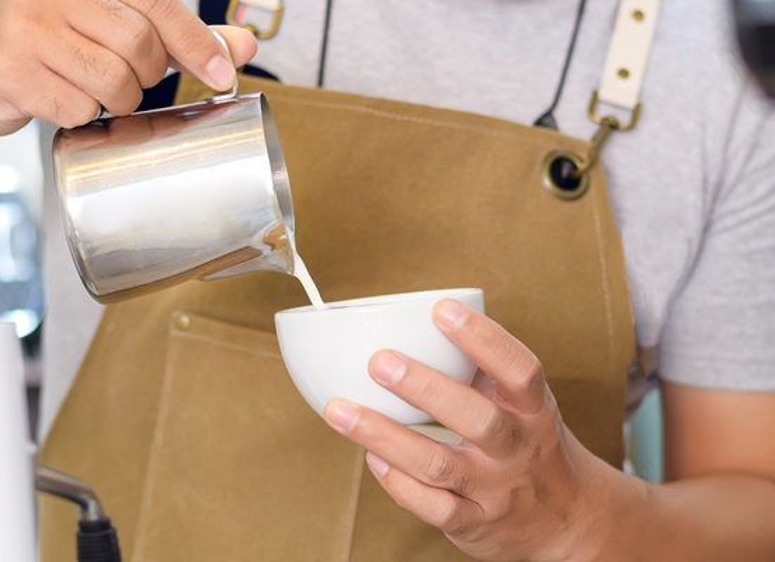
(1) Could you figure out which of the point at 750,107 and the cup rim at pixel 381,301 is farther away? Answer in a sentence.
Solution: I think the point at 750,107.
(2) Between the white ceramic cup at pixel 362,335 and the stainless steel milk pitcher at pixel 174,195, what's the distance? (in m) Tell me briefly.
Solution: About 0.113 meters, straight-line.
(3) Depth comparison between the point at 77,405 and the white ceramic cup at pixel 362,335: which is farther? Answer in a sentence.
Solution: The point at 77,405 is farther.
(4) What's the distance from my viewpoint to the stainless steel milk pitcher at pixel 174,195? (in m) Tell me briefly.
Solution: Maybe 0.696 meters.
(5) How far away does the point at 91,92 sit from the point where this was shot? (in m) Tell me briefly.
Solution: Looks like 0.704 meters.
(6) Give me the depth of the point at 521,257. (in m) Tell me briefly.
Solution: Maybe 0.910 meters.
